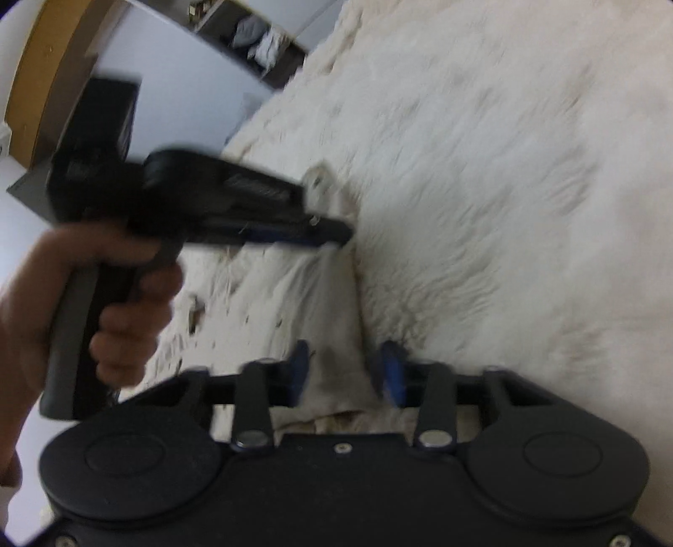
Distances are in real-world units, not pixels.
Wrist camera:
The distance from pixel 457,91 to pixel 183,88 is 220.8 centimetres.
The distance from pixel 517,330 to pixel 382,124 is 25.0 centimetres.
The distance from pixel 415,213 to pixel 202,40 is 219.0 centimetres.
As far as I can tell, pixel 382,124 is 28.2 centimetres from the camera.
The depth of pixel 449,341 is 13.2 centimetres.
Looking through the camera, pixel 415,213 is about 18.7 centimetres away.
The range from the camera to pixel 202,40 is 141.0 centimetres.
